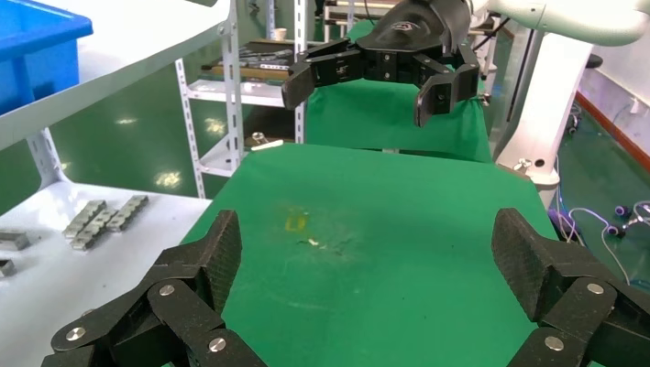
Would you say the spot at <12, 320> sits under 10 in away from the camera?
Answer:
no
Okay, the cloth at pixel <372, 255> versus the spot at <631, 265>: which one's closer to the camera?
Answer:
the cloth at pixel <372, 255>
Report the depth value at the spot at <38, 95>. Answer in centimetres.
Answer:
approximately 34.2 cm
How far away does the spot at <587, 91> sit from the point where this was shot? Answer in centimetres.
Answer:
approximately 340.9 cm
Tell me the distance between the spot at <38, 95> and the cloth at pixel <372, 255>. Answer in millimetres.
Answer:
approximately 431 mm
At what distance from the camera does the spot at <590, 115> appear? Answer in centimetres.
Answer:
approximately 329.1 cm
